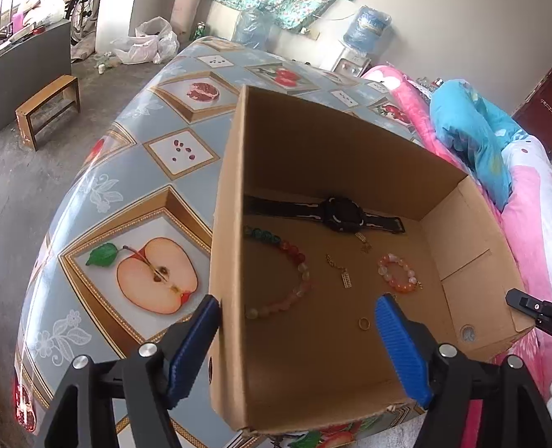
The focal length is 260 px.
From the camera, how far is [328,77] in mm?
569

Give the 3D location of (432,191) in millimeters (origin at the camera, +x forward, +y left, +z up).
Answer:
(291, -206, 46)

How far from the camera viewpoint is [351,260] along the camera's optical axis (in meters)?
0.263

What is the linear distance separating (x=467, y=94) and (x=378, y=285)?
60.2 centimetres

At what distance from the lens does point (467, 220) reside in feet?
0.863

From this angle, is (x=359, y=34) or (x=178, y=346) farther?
(x=359, y=34)

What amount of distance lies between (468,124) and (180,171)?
1.950ft

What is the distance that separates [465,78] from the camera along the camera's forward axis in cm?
164.1

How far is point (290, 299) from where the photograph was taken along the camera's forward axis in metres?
0.215

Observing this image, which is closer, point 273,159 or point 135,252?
point 135,252

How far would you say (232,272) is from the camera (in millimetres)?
96

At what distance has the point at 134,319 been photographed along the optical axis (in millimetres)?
164

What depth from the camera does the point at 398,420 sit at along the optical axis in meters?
0.177

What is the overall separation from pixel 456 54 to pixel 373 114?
212.9 cm

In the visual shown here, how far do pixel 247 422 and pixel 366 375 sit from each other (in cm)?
17.9

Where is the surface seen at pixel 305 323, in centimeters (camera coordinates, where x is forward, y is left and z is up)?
(21.0, -2.5, -8.6)

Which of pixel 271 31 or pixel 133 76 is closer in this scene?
pixel 133 76
